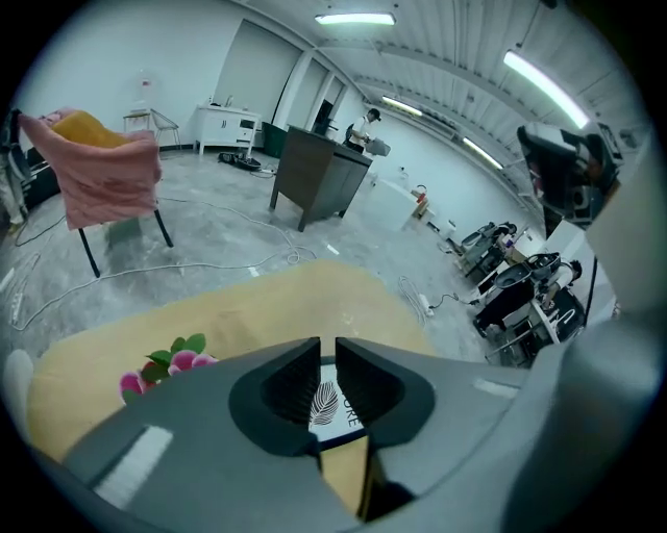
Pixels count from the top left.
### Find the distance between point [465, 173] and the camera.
11.7 ft

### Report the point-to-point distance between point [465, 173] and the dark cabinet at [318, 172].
17.9 ft

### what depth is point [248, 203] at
4.3 ft

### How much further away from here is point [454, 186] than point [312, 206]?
9.0 ft

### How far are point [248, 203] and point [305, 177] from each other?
2.1 ft

